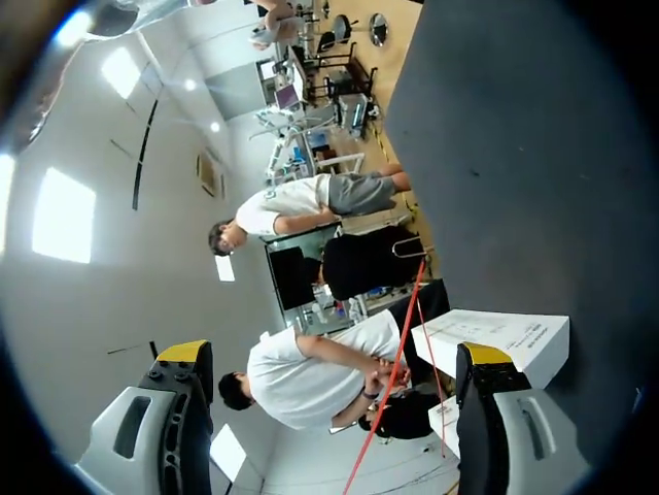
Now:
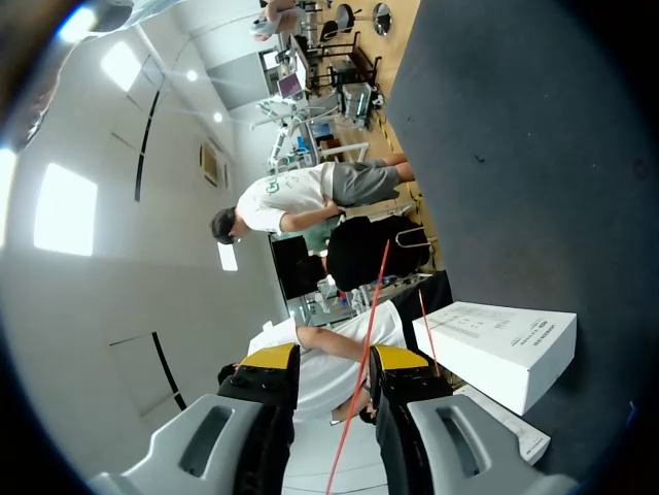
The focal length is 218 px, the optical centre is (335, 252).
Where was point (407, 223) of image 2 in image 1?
[403, 233]
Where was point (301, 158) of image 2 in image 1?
[297, 168]
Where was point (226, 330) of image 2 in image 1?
[223, 341]
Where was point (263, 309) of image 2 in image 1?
[259, 321]
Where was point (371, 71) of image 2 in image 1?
[367, 82]
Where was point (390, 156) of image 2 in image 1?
[386, 167]
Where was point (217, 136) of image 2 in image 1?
[214, 146]
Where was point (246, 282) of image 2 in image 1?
[243, 293]
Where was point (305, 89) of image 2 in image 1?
[302, 100]
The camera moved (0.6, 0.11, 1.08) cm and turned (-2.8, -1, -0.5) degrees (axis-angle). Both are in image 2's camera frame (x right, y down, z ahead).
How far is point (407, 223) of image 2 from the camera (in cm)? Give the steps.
In image 1: (403, 233)
Lens distortion: small
Corrected for the turn = (403, 233) rotated by (2.8, 1, 0.5) degrees = (408, 223)
Disparity in x = 408 − 407 = 1 px, too small to triangulate
Depth ≈ 136.4 cm
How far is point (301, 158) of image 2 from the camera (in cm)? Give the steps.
In image 1: (297, 168)
Lens distortion: too large to triangulate
Depth ≈ 320.9 cm
